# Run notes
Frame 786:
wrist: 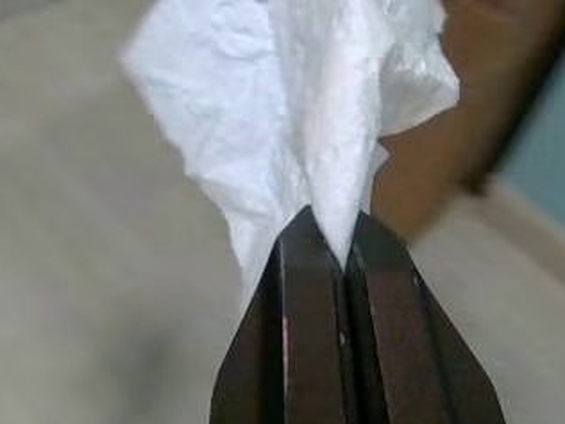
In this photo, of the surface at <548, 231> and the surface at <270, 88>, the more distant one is the surface at <548, 231>.
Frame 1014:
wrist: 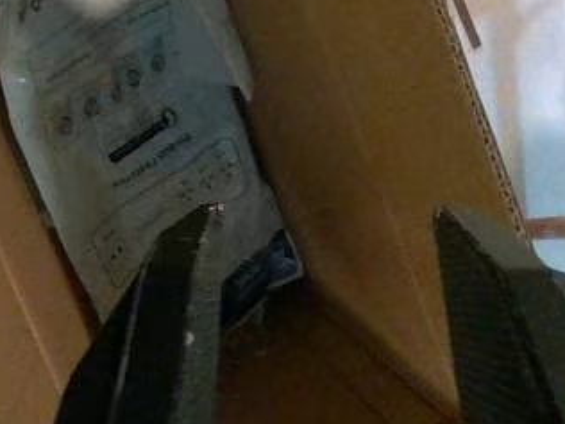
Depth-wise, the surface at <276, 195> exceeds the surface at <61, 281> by 14 cm.
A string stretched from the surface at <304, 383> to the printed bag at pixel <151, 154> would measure 19 cm.
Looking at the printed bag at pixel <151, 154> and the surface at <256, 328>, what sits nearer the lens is the printed bag at pixel <151, 154>.
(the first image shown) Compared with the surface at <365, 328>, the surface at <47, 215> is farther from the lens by 85 cm.
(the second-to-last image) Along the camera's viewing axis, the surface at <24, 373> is 84 cm out.
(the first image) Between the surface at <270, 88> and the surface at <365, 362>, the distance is 7 cm.
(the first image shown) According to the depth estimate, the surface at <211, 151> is 15 cm from the camera.
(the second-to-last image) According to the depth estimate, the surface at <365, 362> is 7 cm from the camera.
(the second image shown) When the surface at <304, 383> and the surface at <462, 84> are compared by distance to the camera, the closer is the surface at <462, 84>.
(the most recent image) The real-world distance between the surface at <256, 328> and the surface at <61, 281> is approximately 20 cm.
